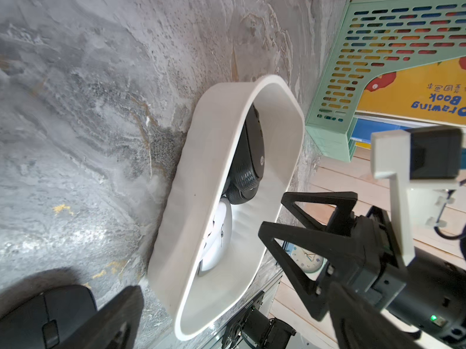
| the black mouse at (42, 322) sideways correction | Left: 0.122 m |
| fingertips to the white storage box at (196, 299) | 0.163 m |
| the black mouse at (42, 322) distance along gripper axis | 0.011 m |
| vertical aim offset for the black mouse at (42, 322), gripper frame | Down: 0.045 m |
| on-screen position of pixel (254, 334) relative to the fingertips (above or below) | Below |
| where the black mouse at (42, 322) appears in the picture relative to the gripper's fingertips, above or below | Below |
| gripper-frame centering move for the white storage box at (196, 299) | Left: 0.045 m, down: 0.132 m |
